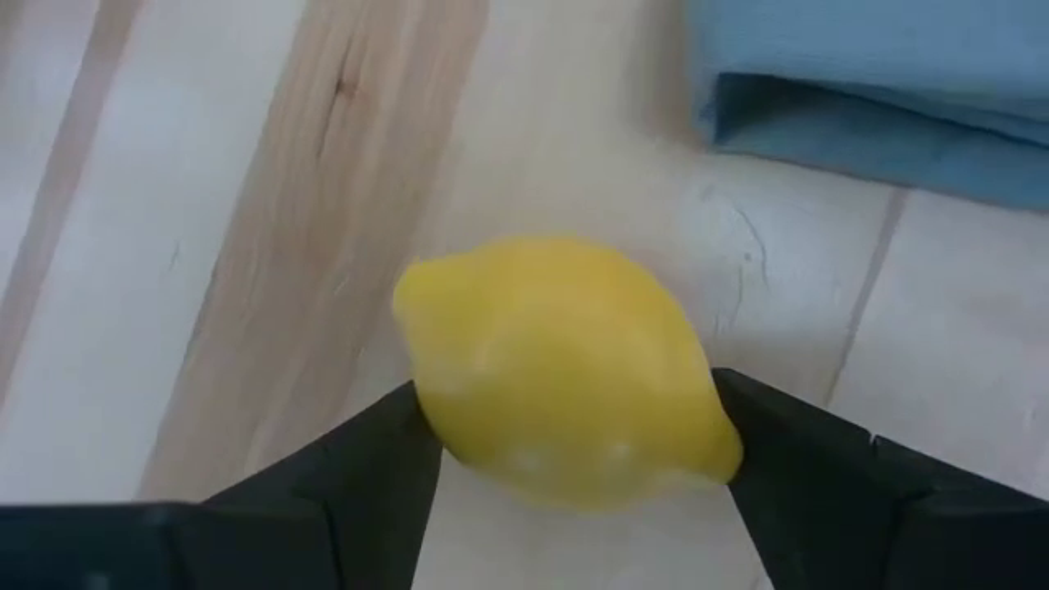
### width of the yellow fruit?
Best guess: 4.6cm.

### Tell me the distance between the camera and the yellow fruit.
Estimated at 7.9cm.

